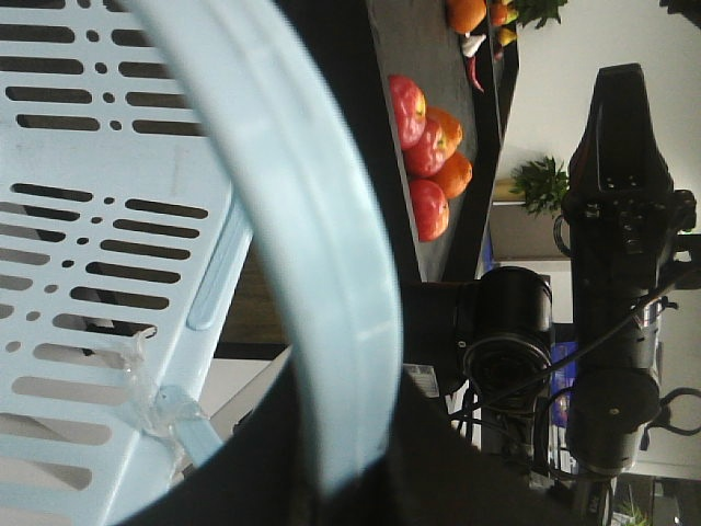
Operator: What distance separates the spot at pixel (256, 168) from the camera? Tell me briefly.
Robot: The camera is 65 millimetres from the spot at pixel (256, 168).
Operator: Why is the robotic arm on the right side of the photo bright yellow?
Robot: The robotic arm on the right is not yellow; it is black.
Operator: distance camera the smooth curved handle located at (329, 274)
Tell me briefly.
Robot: About 69 millimetres.
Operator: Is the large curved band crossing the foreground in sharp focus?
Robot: No, the curved band in the foreground appears blurred.
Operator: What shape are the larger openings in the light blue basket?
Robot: Elongated slots with rounded ends
